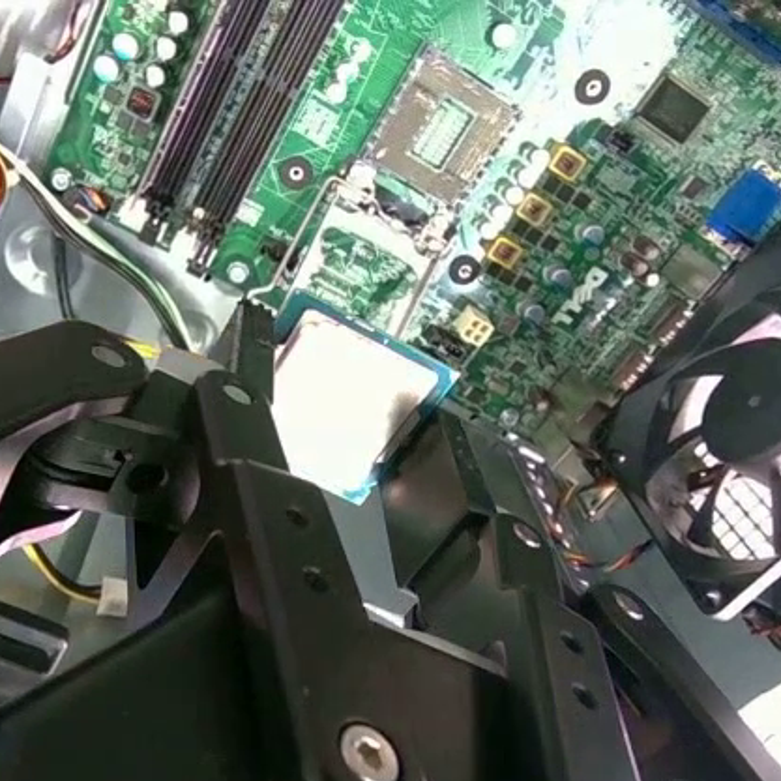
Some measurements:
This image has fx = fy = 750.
(1) How wide does the open socket measure in inches?
Solution: 1.5 inches
(2) Figure out whether the black fan or the cpu is nearer the camera.
Solution: The cpu
